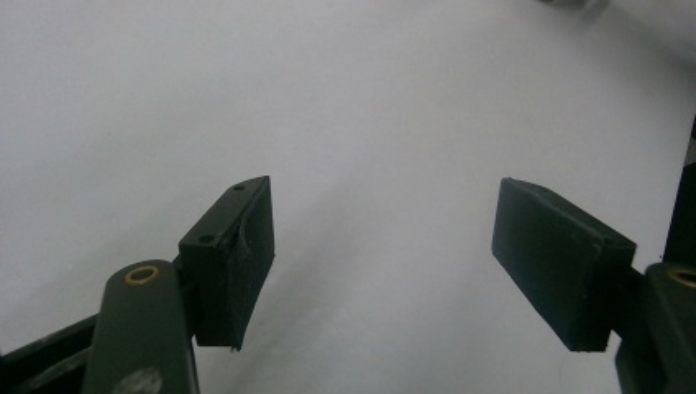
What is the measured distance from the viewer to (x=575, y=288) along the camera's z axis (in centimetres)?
7.4

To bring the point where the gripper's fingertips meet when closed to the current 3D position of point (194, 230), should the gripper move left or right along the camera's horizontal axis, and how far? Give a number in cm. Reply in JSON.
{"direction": "left", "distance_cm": 4.2}

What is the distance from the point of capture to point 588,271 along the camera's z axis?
0.232ft

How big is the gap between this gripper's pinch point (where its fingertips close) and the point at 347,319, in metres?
0.06

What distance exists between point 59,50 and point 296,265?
5.99 inches

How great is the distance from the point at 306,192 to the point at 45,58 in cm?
13.6

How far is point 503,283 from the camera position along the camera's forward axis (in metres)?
0.17

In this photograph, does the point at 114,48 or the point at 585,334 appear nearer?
the point at 585,334

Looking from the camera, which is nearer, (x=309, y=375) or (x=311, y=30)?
(x=309, y=375)

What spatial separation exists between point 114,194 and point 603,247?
0.16 meters

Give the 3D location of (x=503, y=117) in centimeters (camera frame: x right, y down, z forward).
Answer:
(9.7, -5.0, 22.1)

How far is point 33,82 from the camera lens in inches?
6.17

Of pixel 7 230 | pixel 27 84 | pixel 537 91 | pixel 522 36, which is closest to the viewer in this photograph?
pixel 7 230

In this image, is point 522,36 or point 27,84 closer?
point 27,84

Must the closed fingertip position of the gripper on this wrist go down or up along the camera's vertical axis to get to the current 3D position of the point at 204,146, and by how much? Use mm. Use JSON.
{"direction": "up", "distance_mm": 25}

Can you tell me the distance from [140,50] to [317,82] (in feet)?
0.30

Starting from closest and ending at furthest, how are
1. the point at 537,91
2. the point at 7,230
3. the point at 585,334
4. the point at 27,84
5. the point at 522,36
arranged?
1. the point at 585,334
2. the point at 7,230
3. the point at 27,84
4. the point at 537,91
5. the point at 522,36

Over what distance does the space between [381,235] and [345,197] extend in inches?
0.96

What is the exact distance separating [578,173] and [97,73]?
0.27 m

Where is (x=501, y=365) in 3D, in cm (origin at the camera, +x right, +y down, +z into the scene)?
(6.5, 7.1, 15.0)

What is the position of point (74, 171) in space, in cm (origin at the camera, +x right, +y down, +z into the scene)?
(-11.1, -1.1, 14.4)

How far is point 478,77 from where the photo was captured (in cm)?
23.3

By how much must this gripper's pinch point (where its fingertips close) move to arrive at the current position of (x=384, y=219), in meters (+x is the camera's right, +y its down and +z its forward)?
(0.007, 0.008, 0.057)

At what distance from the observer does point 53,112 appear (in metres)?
0.15

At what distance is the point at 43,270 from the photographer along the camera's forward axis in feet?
0.41

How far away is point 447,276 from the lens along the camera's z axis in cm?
16.3

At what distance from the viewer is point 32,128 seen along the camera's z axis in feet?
0.48
